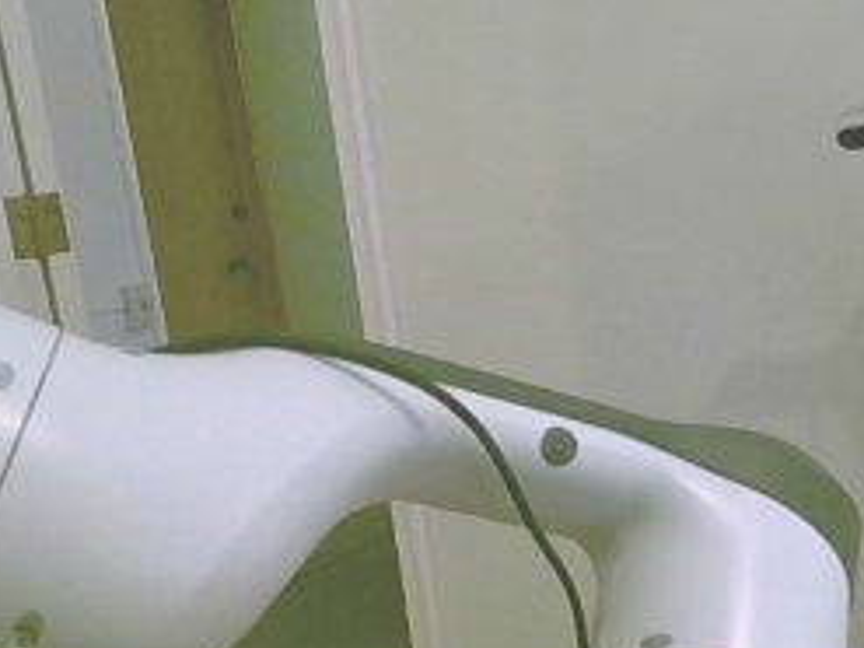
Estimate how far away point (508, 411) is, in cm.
47.3
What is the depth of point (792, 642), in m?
0.476
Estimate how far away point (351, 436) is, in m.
0.427
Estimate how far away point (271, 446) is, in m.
0.402
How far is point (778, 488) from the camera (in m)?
0.501
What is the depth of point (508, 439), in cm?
47.2
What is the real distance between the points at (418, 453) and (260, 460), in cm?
7.4
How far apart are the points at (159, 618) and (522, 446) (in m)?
0.152
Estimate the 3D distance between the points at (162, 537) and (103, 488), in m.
0.020
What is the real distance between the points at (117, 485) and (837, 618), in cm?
26.8
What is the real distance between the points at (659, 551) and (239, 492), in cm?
17.1
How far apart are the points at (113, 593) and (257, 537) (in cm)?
4.4
